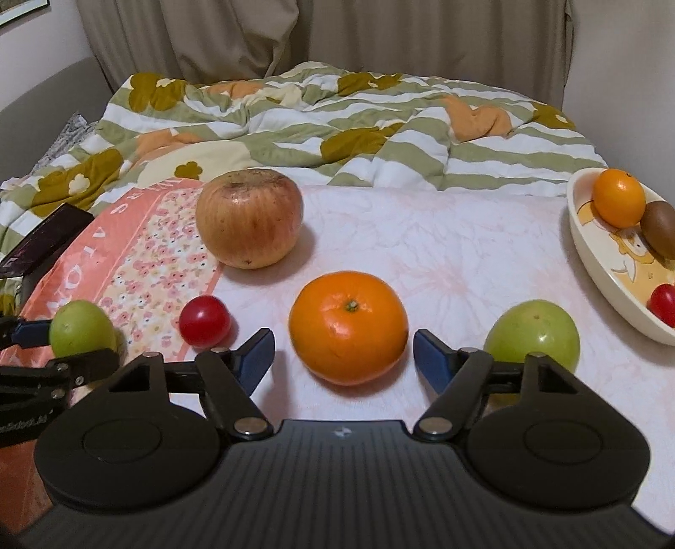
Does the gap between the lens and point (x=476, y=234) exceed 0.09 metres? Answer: yes
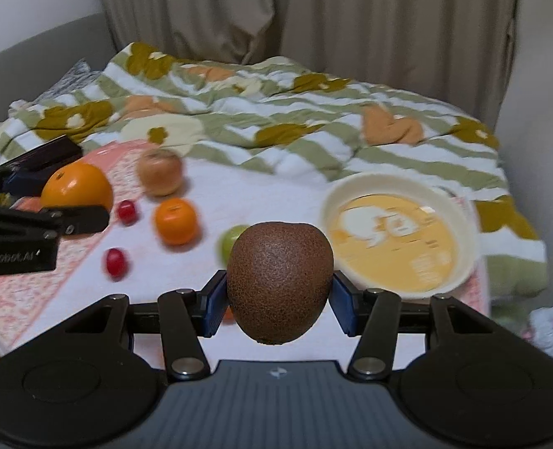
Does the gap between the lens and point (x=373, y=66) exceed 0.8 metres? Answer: yes
